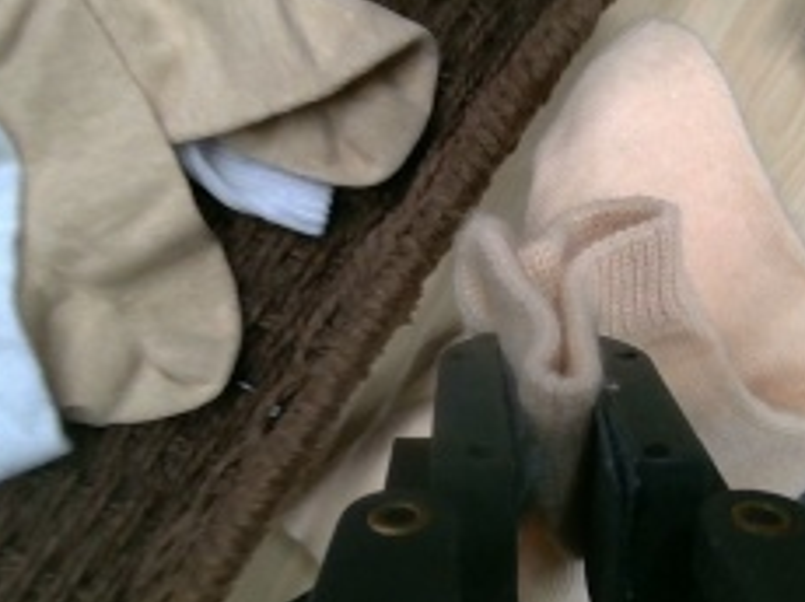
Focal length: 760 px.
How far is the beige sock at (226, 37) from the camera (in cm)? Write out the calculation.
Physical size ≈ 10.1 cm
Endpoints: (90, 1), (432, 92)
Size in the image = √((432 − 90)² + (92 − 1)²) = 354 px
Depth = focal length × physical size ÷ size in the image = 760 × 10.1 ÷ 354 = 21.7 cm
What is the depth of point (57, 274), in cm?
21.9
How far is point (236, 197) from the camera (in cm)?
23.6
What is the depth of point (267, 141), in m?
0.230
